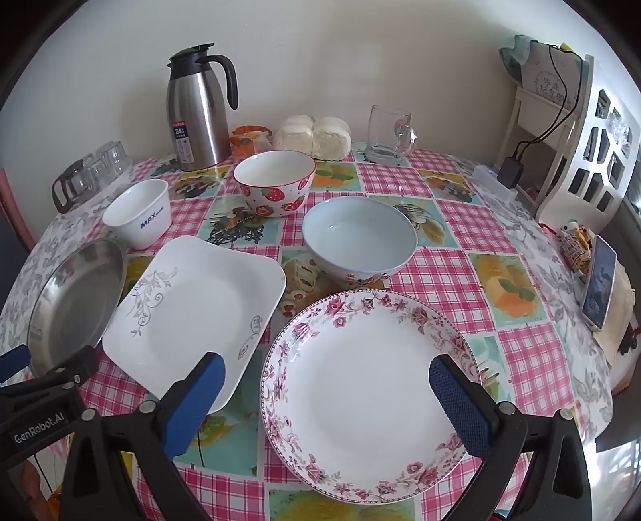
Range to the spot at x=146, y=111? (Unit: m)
0.416

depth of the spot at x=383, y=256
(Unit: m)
0.252

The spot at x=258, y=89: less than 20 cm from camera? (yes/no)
no

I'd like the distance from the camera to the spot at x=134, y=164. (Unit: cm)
49.3

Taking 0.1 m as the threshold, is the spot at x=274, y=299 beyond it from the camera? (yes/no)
yes

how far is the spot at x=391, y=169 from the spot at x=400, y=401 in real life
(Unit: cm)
42.2

